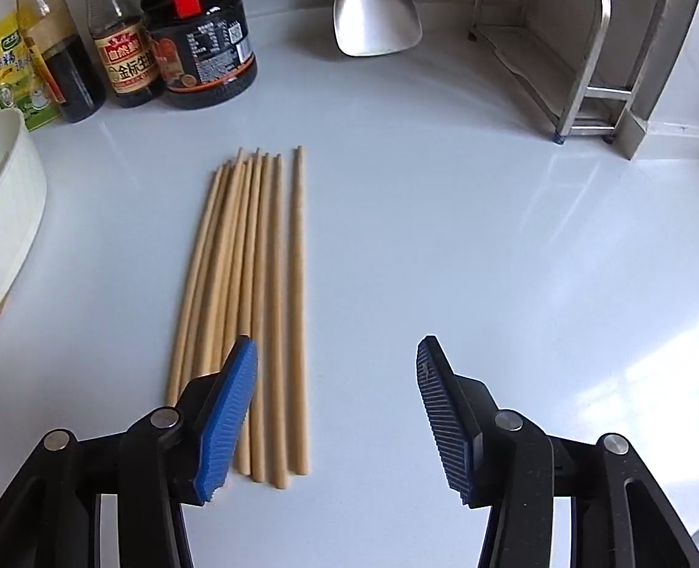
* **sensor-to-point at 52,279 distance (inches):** 9
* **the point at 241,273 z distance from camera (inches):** 9
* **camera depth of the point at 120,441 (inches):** 3
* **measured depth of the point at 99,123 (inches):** 13
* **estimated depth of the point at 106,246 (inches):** 10
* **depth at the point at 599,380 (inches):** 8
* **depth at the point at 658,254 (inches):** 9
